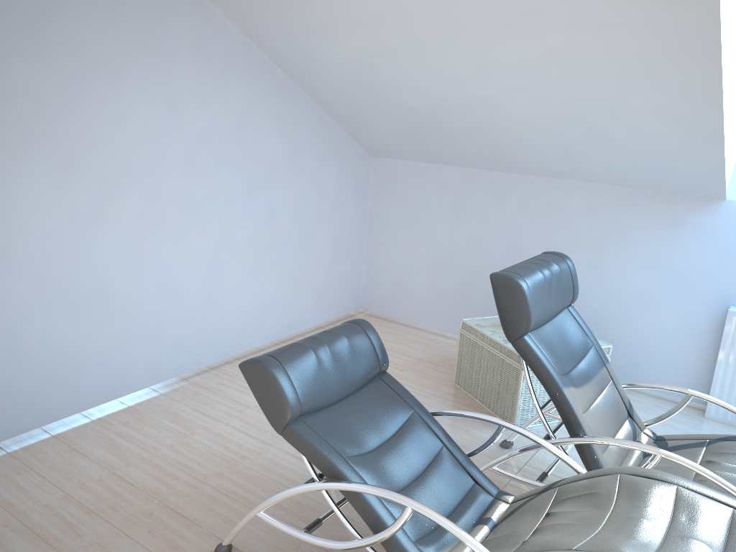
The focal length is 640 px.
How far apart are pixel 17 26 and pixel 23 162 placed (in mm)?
664

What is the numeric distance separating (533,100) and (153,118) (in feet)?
7.56

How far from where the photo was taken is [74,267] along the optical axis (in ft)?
11.9

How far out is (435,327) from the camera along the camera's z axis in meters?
5.74

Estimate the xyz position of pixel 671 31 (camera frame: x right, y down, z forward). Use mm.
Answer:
(1356, -1093, 2846)

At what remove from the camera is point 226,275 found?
182 inches

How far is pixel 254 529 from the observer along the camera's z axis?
9.79ft

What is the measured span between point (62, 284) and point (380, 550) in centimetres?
226

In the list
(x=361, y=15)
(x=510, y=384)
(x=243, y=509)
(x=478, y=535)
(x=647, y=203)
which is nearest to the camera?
(x=478, y=535)

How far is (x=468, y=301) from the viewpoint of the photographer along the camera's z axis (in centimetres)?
551

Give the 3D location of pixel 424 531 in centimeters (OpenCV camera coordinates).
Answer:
(22, 98, 244)

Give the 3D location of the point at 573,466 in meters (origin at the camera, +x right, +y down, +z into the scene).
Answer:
(0.84, 0.78, 2.60)

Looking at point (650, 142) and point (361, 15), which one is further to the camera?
point (650, 142)

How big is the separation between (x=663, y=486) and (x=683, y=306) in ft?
8.49

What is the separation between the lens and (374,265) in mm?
6011

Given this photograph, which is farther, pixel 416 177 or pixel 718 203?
pixel 416 177

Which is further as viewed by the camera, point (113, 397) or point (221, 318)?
point (221, 318)

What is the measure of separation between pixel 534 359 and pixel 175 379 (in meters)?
2.62

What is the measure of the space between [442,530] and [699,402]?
294 centimetres

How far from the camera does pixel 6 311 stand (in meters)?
3.37

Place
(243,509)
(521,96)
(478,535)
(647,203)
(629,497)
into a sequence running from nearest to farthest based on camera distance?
(629,497), (478,535), (243,509), (521,96), (647,203)

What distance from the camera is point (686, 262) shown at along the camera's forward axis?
4.46m

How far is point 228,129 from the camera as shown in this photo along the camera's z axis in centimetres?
436
